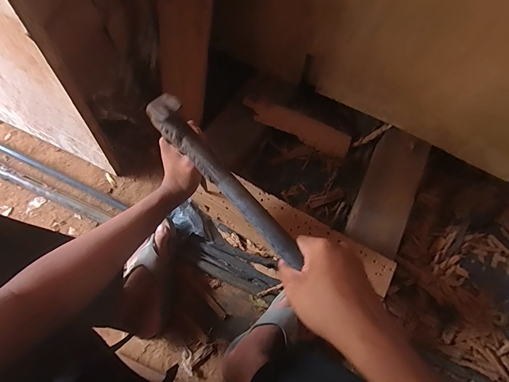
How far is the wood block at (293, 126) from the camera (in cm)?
80.7
